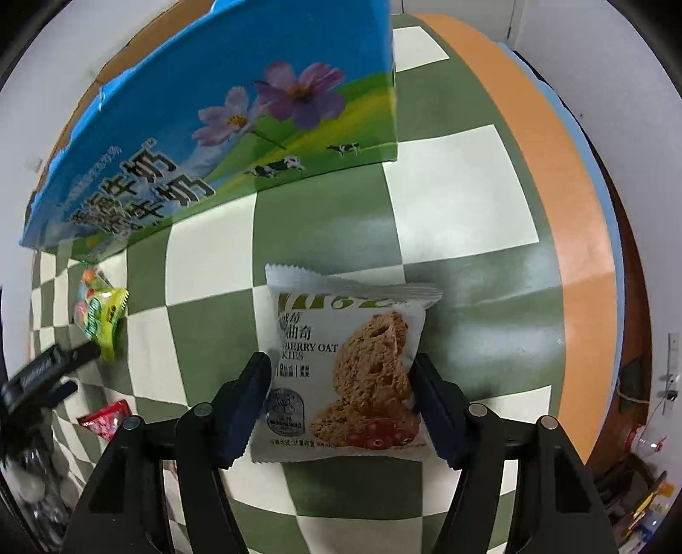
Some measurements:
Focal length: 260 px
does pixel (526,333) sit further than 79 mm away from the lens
Yes.

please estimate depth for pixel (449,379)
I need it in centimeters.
10.8 cm.

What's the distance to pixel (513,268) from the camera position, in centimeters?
10.5 cm.

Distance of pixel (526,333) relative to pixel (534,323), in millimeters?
7 mm.

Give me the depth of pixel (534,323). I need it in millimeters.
99 mm.

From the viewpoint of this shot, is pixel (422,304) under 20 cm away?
Yes.

